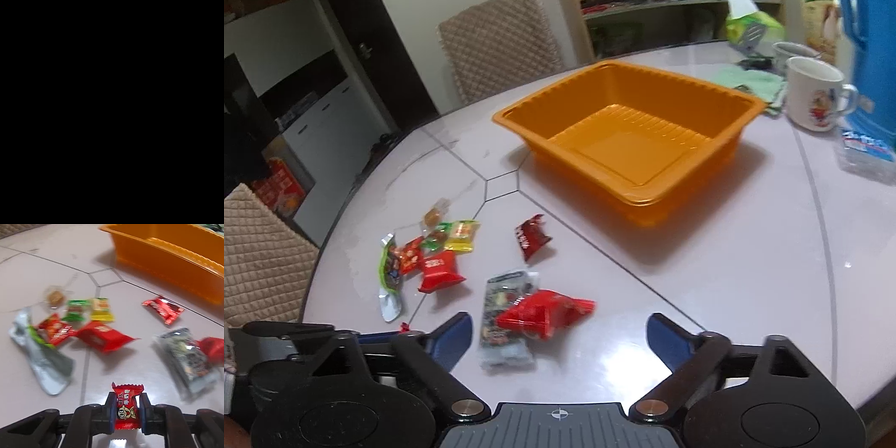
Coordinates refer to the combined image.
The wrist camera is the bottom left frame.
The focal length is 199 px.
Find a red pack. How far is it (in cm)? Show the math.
Pixel: (103, 339)
Opposite edges: (98, 351), (110, 327)
Span in pixels = sqrt((110 - 98)^2 + (351 - 327)^2) = 27 px
Actual span ≈ 3.0 cm
Distance = focal length * actual span / span in pixels = 199 * 3.0 / 27 = 22.1 cm
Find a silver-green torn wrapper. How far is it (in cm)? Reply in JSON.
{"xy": [41, 353], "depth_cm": 20.0}
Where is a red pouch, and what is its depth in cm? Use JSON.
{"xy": [221, 350], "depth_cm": 19.6}
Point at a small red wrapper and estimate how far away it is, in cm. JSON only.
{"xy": [163, 309], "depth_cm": 26.9}
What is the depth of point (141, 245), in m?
0.295
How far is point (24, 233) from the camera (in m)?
0.444
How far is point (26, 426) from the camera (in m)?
0.077
